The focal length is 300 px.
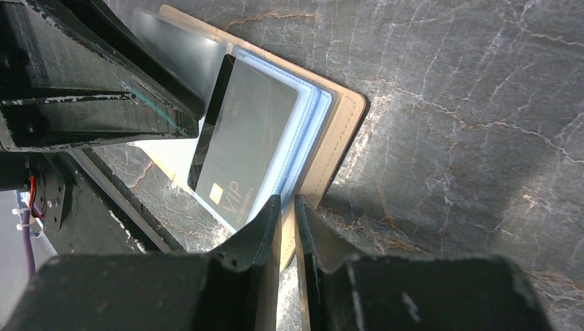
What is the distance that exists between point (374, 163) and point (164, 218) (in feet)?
0.550

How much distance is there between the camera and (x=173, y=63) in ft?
0.652

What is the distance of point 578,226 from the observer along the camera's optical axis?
98 mm

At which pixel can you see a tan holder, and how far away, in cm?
(344, 121), 13.6 cm

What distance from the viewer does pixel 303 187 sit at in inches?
6.02

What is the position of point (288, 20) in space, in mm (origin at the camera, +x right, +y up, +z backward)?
(-1, 74, -151)

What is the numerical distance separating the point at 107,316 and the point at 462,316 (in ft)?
0.118

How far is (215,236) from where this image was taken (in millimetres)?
195

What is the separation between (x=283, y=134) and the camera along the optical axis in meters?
0.150

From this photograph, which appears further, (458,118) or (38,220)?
(38,220)

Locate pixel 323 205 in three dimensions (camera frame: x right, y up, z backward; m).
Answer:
(0.016, -0.019, -0.149)

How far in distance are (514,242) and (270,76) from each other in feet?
0.413

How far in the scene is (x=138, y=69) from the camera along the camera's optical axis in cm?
14.2

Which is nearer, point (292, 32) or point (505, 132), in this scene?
point (505, 132)

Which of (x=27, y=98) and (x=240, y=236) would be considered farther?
(x=27, y=98)

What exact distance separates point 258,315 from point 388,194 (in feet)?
0.290

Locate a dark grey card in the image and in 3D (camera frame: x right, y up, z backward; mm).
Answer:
(241,138), at (-27, 16, -166)

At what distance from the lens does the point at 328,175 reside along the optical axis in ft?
0.476

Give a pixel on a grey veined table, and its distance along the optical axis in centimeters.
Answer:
[482,103], 10.9 centimeters

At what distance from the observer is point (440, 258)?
0.110 feet
